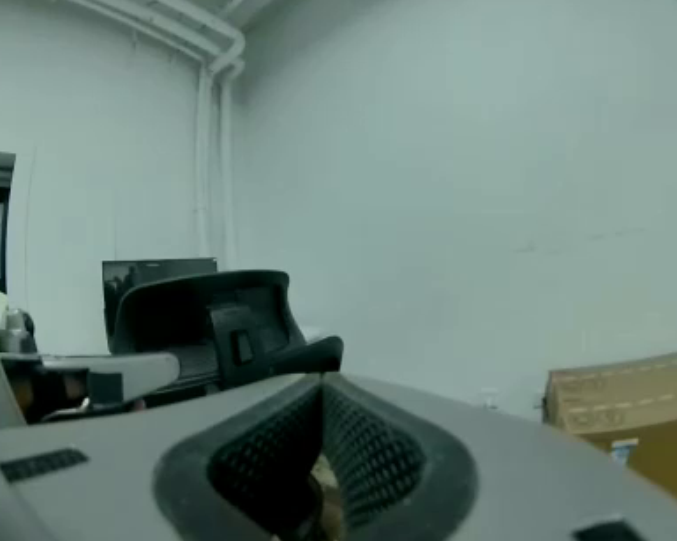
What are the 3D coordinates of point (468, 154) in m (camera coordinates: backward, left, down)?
(-1.235, -0.680, -0.587)

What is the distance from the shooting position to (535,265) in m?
1.134

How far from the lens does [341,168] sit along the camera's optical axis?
1609 millimetres

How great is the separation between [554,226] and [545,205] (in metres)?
0.108

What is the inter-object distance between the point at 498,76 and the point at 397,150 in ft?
2.271

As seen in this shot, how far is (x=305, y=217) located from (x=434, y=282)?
3.051 feet

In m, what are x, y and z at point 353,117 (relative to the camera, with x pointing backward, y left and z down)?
(-1.531, -0.108, -0.973)

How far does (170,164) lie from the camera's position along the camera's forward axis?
58.51 inches

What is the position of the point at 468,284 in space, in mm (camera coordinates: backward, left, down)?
(-1306, -661, 80)

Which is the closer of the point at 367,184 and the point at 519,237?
the point at 519,237

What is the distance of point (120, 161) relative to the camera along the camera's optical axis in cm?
122.2

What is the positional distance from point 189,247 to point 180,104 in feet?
3.506

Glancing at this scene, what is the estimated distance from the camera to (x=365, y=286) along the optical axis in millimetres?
1597

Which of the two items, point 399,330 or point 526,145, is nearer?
point 526,145

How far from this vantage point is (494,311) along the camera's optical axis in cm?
124.8

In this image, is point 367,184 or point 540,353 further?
point 367,184

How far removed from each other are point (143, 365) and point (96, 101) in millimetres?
1898

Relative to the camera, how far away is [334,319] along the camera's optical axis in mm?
1720

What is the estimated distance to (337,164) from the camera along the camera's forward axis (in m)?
1.618

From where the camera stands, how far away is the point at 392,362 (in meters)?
1.542

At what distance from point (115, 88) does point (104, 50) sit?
0.328 metres
